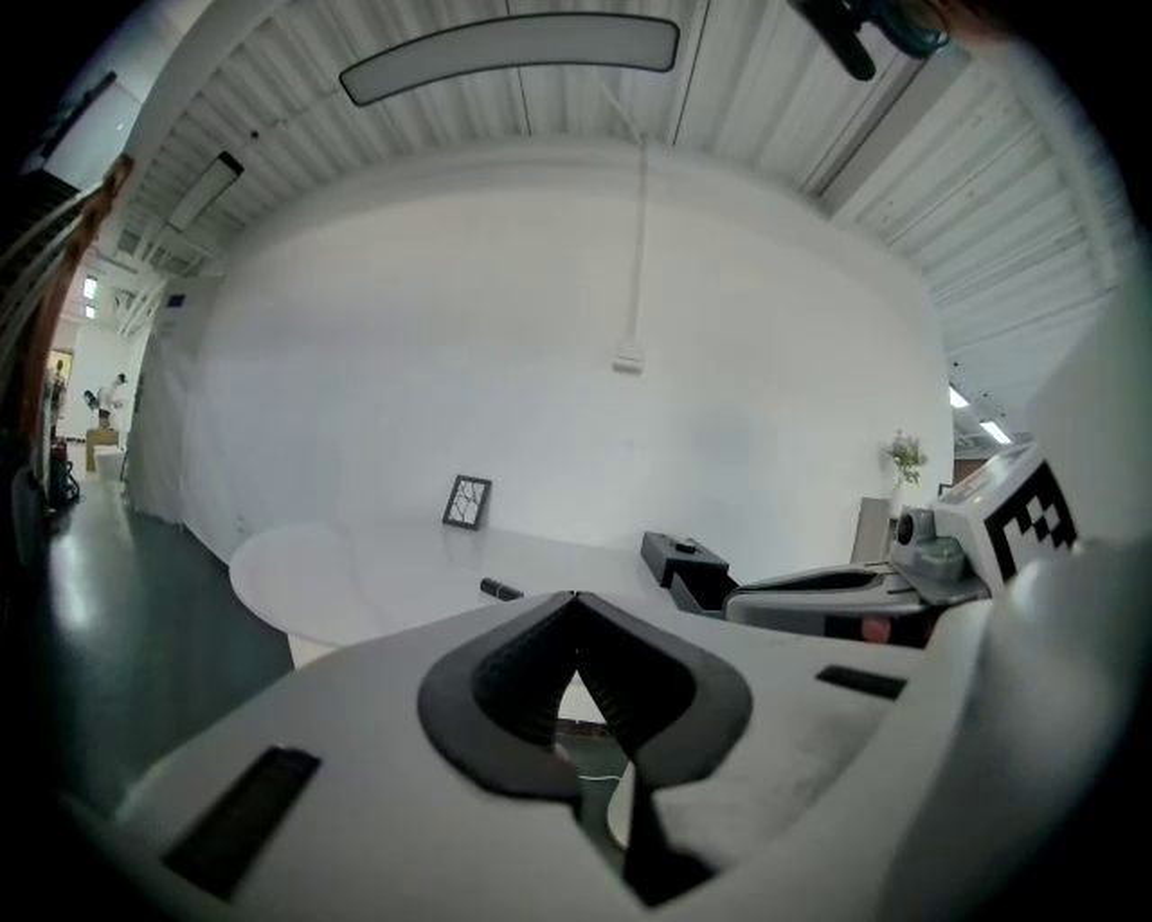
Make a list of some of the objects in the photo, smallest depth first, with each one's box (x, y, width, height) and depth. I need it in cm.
1. small black cylinder: [481, 578, 43, 23]; 40.4 cm
2. black box: [670, 569, 68, 50]; 53.6 cm
3. black box: [641, 533, 88, 54]; 59.5 cm
4. black picture frame: [441, 475, 50, 56]; 75.5 cm

